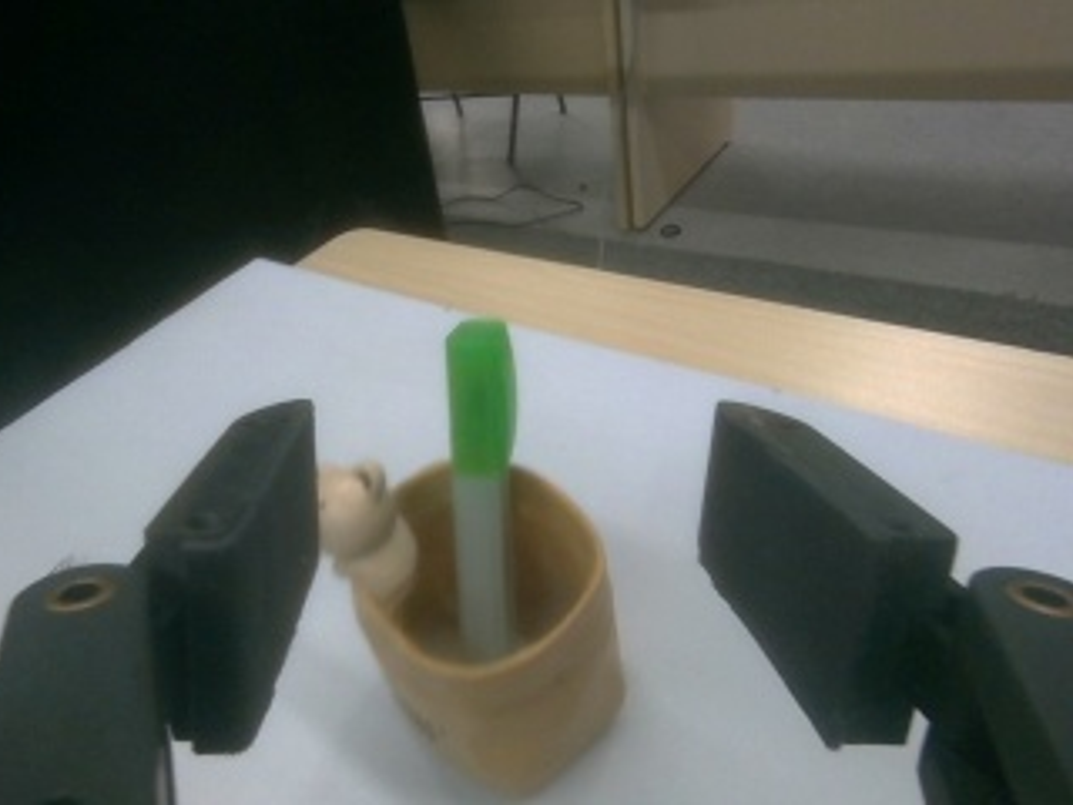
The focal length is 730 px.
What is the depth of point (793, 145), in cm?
185.3
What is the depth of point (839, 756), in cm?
21.6
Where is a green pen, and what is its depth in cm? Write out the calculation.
Location: (477, 343)
Endpoints: (453, 490), (506, 488)
Size in pixels = √((506 - 453)² + (490 - 488)²) = 53 px
Actual size ≈ 1.5 cm
Depth = focal length · actual size / size in pixels = 730 · 1.5 / 53 = 20.7 cm
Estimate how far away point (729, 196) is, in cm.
172.3
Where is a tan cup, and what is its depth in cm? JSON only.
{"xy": [518, 712], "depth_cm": 19.2}
